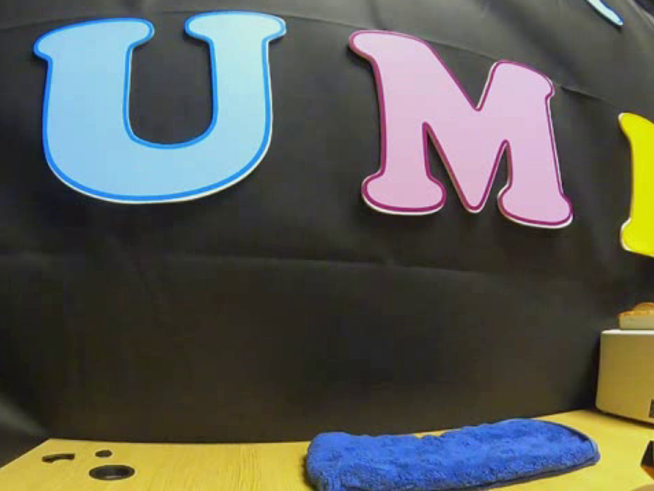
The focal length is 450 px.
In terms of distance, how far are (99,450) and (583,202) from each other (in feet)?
2.95

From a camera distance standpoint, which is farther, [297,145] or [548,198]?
[548,198]

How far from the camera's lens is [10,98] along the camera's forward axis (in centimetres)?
46.2

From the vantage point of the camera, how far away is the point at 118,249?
1.690 feet

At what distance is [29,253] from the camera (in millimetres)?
480

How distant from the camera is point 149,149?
511 millimetres

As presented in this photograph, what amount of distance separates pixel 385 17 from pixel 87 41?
0.44 meters

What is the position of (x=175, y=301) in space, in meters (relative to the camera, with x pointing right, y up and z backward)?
(-0.192, -0.079, -0.539)

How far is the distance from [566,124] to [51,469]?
3.250 feet

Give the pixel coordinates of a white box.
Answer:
(636, 370)

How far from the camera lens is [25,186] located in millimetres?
473

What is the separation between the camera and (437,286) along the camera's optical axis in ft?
2.07

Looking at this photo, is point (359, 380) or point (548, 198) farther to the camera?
point (548, 198)

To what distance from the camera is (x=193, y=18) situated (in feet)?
1.77

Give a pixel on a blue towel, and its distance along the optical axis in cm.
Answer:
(451,458), 44.5 cm

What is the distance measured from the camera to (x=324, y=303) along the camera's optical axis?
0.59 metres

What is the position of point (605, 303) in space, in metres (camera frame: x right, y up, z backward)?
(0.535, -0.083, -0.717)

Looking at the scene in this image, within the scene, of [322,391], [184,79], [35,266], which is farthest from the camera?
[322,391]

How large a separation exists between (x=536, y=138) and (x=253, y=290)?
21.06 inches
